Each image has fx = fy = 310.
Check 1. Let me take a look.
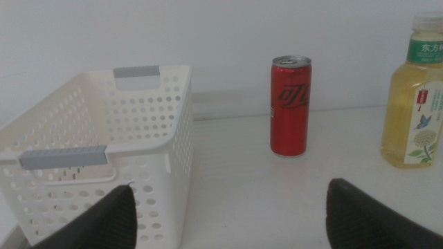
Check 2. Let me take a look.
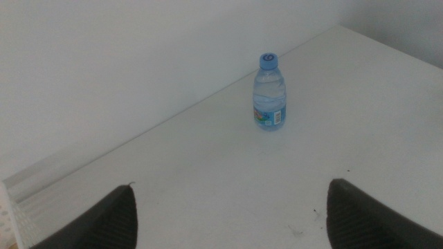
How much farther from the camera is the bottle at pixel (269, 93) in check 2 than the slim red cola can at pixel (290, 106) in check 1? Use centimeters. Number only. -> 13.1
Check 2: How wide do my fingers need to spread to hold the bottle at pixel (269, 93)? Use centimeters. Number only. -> 6.2
